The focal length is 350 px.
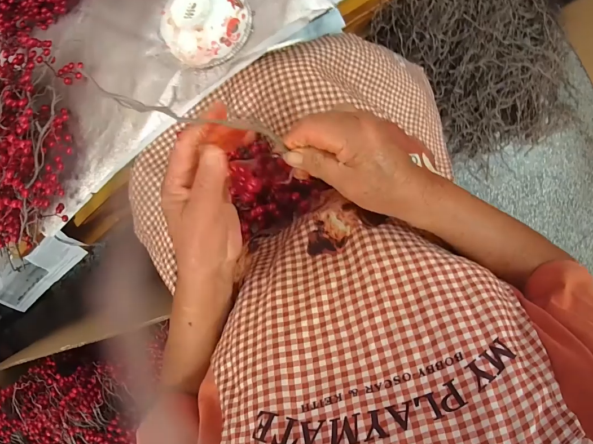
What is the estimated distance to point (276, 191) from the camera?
0.394m

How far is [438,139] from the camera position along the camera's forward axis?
0.553m

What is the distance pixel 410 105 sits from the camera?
0.532m

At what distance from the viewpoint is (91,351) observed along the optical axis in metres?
0.726

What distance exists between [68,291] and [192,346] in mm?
1096

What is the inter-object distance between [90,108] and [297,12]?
0.315m

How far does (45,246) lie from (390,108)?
764 mm

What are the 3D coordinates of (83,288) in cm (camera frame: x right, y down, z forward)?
(-75.7, 24.9, 106.4)

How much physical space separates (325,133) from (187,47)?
0.215 meters

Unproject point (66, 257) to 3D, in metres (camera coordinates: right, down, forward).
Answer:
(-0.531, 0.089, 0.678)

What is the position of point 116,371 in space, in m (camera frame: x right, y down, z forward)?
(-0.323, 0.281, 0.535)

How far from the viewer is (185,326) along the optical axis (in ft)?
0.986

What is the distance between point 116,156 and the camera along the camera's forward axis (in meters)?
0.424

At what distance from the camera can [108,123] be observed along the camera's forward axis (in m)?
0.412

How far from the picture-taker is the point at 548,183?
824mm

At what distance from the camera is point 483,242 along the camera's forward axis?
0.873ft

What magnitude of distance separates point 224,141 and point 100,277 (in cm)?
100.9
